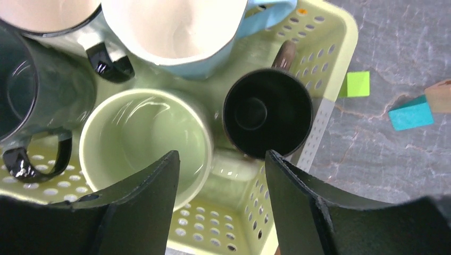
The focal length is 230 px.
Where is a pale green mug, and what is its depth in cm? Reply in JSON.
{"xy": [148, 122], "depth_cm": 24.1}
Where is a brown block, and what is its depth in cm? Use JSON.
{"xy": [437, 93], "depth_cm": 25.1}
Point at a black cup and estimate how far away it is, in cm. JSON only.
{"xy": [47, 86], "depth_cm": 15.7}
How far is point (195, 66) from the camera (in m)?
0.142
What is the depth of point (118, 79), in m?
0.169
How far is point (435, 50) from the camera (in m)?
0.263
